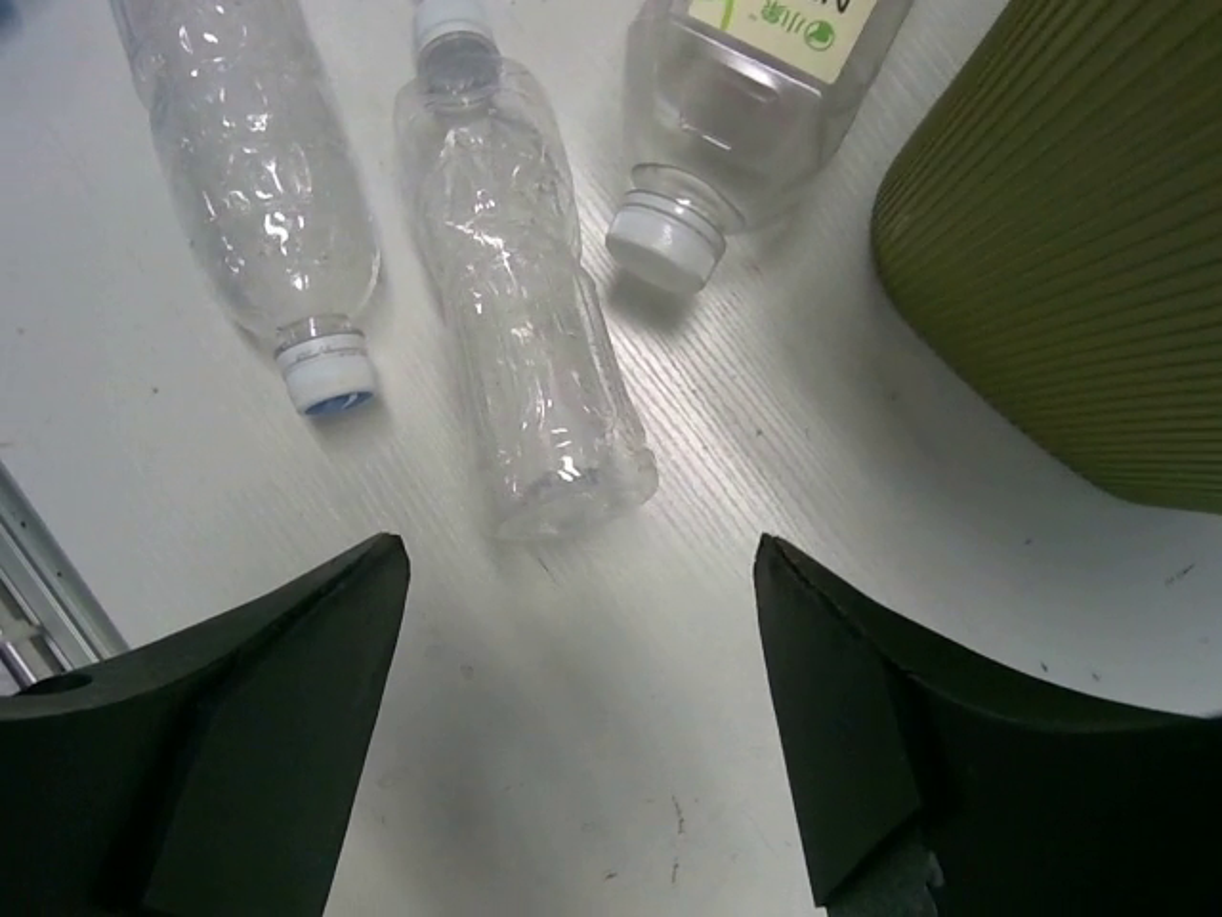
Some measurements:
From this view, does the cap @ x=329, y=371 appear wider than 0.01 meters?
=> Yes.
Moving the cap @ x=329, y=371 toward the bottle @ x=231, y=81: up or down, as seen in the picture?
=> Up.
